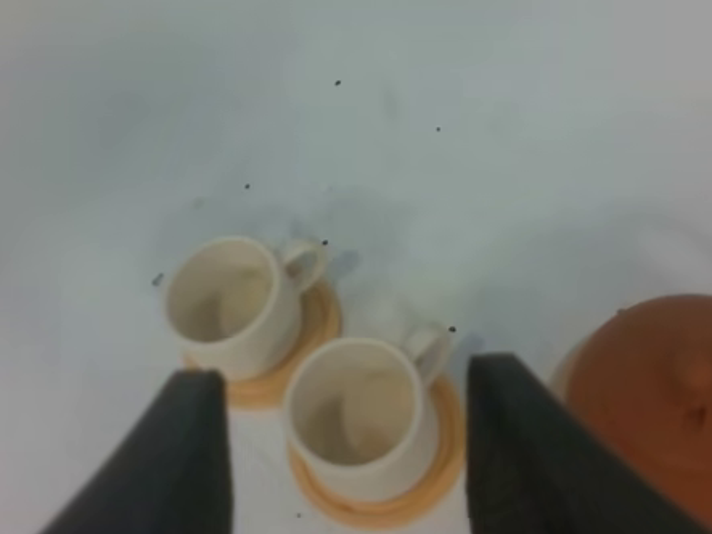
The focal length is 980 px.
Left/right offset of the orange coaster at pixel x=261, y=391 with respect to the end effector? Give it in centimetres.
It's 1.6 centimetres to the left.
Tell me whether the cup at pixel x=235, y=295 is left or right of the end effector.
That's left.
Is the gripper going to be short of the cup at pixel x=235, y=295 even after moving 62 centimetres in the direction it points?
No.
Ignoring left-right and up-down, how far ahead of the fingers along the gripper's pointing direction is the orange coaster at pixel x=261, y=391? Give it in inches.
10.8 inches from the fingertips.
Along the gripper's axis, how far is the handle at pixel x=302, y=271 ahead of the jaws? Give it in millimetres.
It's 302 millimetres.
